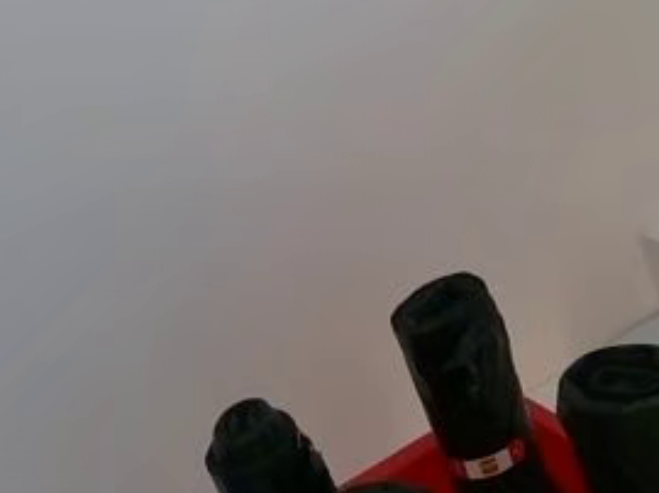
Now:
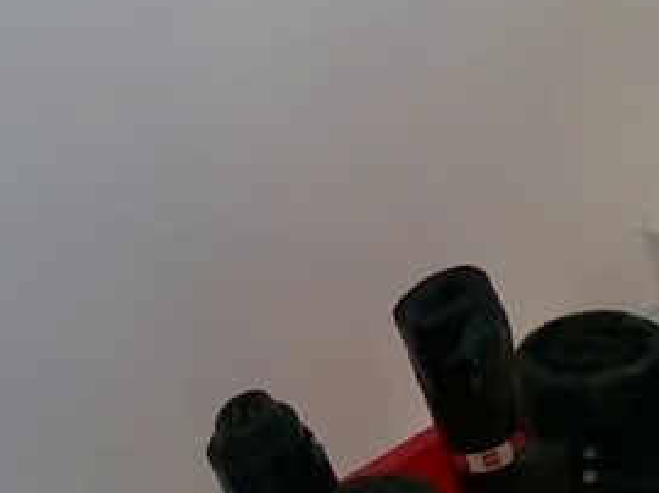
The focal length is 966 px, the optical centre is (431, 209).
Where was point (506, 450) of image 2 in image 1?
[504, 456]
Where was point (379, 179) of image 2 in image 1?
[376, 186]
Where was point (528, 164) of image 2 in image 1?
[525, 171]
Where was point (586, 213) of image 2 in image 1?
[583, 219]
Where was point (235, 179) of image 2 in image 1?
[232, 187]
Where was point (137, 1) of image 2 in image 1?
[134, 10]
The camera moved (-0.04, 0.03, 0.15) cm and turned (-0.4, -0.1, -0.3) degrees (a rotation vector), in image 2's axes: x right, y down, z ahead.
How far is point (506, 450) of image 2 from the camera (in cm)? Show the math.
In image 1: (504, 456)
Lens distortion: small
Without the rotation = (504, 456) rotated by (0.4, 0.1, 0.3) degrees = (504, 449)
Parallax in x = 504 - 506 = -2 px, too small to triangulate
Depth: about 41.6 cm
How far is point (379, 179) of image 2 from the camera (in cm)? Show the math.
In image 1: (376, 186)
Lens distortion: small
Without the rotation = (376, 186) rotated by (0.4, 0.1, 0.3) degrees = (378, 179)
Parallax in x = 378 - 379 = -1 px, too small to triangulate
Depth: about 55.6 cm
